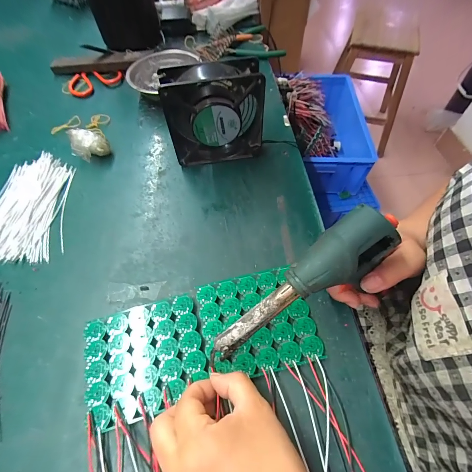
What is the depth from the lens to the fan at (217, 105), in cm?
35.1
